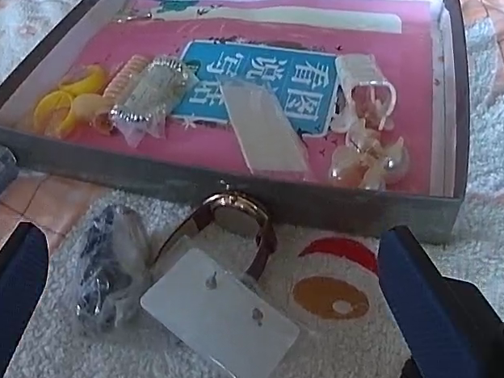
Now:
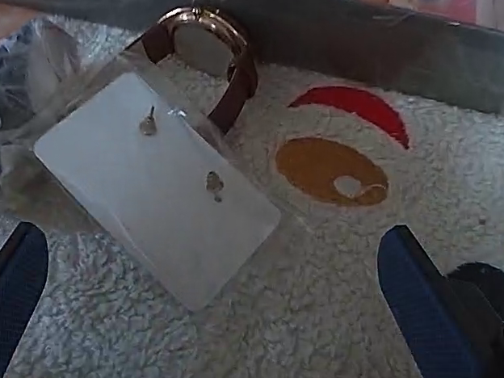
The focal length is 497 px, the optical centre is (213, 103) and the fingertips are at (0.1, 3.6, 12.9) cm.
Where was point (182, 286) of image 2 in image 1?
out of view
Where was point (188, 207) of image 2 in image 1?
[242, 331]
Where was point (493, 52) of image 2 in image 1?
[436, 209]
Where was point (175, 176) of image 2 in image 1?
[232, 313]
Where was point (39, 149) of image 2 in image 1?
[143, 302]
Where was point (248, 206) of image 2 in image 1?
[279, 327]
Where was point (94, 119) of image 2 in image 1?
[175, 281]
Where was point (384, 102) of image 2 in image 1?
[364, 246]
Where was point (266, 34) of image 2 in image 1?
[279, 208]
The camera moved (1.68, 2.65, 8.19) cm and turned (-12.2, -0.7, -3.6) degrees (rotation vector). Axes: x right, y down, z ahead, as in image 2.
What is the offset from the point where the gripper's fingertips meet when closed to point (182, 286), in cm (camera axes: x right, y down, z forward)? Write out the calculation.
Match in image 1: out of view, so can't triangulate
Depth ≈ 12.3 cm
Right of the camera ≈ -0.8 cm
Down from the camera ≈ 4.8 cm
From the fingertips = (right, down, depth) - fingertips = (-0.8, 4.8, 12.3) - (0.1, 3.6, 12.9) = (-0.9, 1.2, -0.6) cm
Is that point where the fingertips would close? yes
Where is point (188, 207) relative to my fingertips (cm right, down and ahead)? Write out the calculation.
Match in image 1: (242, 331)
Lens distortion: significant, but it mostly cancels in the depth
Without the rotation = (242, 331) rotated by (12.2, 0.7, 3.6) degrees = (236, 214)
Parallax in x = 236 - 188 = 48 px
Pixels from centre = 236 - 213 = 23 px
Depth = (focal length × move right - pixels from centre × move ahead) / parallax = (497 × 1.68 - 23 × 8.19) / 48 = (834.96 - 188.37) / 48 = 646.59 / 48 = 13.5 cm
Right of the camera = (x - centre x) × depth / focal length = (188 - 213) × 13.5 / 497 = -0.7 cm
Down from the camera = (y - centre y) × depth / focal length = (207 - 103) × 13.5 / 497 = 2.8 cm
From the fingertips = (right, down, depth) - fingertips = (-0.7, 2.8, 13.5) - (0.1, 3.6, 12.9) = (-0.8, -0.8, 0.6) cm
Is that point where the fingertips would close? maybe
